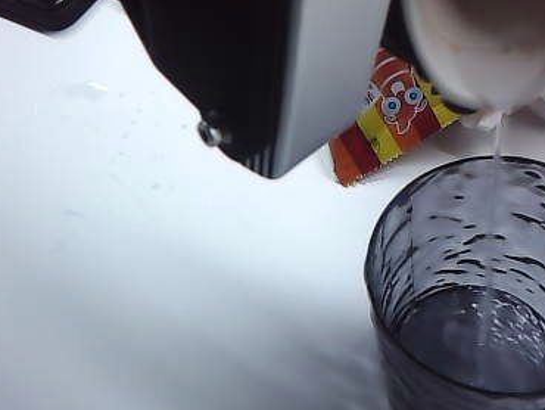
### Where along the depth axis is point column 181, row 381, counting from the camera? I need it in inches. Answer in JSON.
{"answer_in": 11.4}

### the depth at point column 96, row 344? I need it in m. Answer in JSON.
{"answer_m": 0.306}

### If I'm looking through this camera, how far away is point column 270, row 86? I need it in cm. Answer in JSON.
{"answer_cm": 11.6}

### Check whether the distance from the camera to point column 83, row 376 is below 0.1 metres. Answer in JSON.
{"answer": false}

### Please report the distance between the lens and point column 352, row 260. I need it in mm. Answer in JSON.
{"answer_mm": 303}

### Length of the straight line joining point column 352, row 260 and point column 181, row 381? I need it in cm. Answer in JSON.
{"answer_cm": 9.2}

